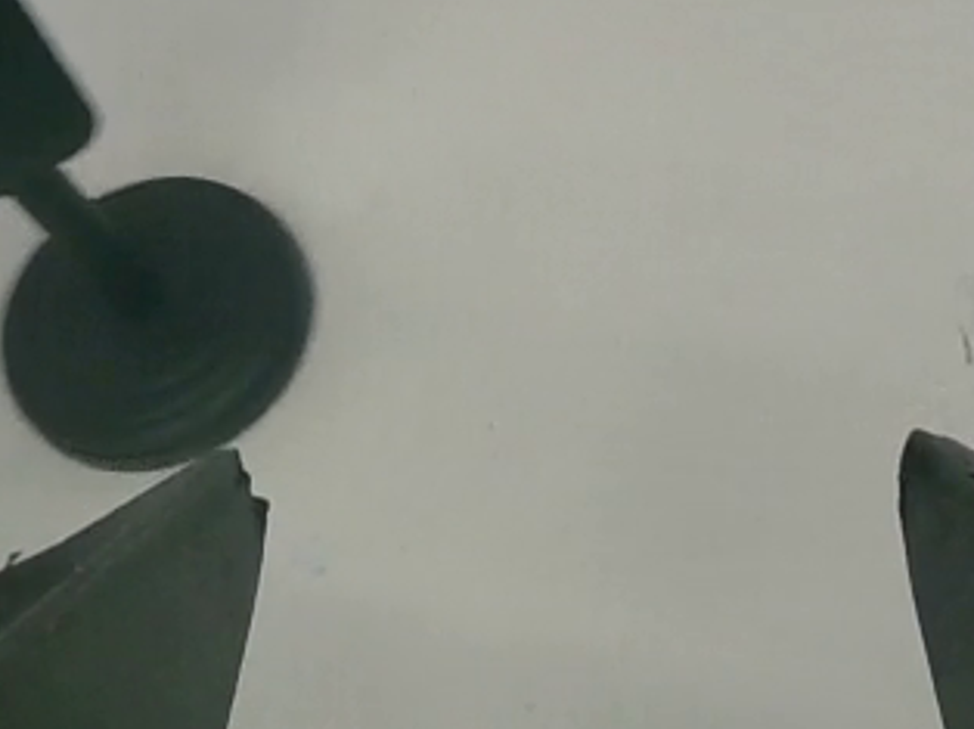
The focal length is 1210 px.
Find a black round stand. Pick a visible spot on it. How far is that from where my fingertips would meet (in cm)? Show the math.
Where the fingertips would meet: pixel (578, 469), depth ≈ 14.9 cm
Black round stand: pixel (156, 333), depth ≈ 42.3 cm
Ahead = object depth − fingertip depth = 42.3 − 14.9 = 27.4 cm
Right of the fingertips ≈ -15.0 cm
Down from the fingertips ≈ -1.5 cm
Total distance = √(ahead² + right² + down²) = √(27.4² + (-15.0)² + (-1.5)²) = 31.3 cm
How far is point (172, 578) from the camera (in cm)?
11.7
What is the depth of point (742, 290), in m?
0.419
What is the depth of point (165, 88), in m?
0.485
